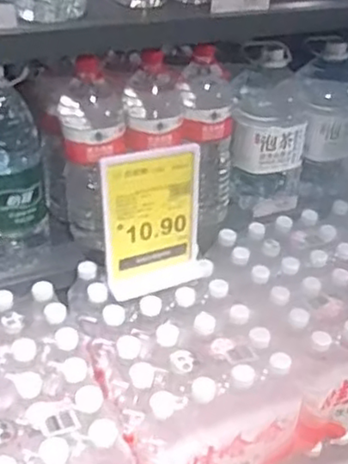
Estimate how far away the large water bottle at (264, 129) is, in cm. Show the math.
Endpoints: (270, 41), (268, 215)
Physical size ≈ 31.8 cm
Apparent size = sqrt((270 - 268)^2 + (215 - 41)^2) = 174 px
Focal length ≈ 650 px
Distance = focal length * physical size / apparent size = 650 * 31.8 / 174 = 118.8 cm
